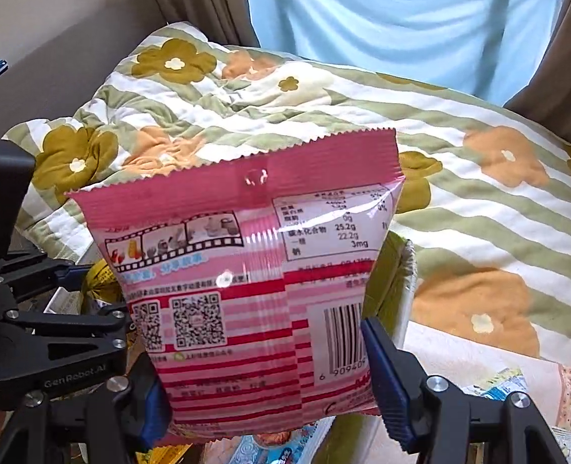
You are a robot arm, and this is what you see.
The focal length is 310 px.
Query: Is the separation between the spot at [442, 132] and the camera under 14 inches?
[1] Yes
[2] No
Result: 2
Query: Find the depth of the blue curtain at [398, 2].
[1] 36.3 inches
[2] 63.6 inches
Result: 1
Query: the depth at the spot at [130, 249]?
[1] 3.4 inches
[2] 1.7 inches
[3] 6.7 inches
Result: 1
Query: Estimate depth: the pink striped snack bag at [253, 273].
[1] 0.4 inches
[2] 0.8 inches
[3] 3.3 inches
[4] 1.6 inches
Result: 3
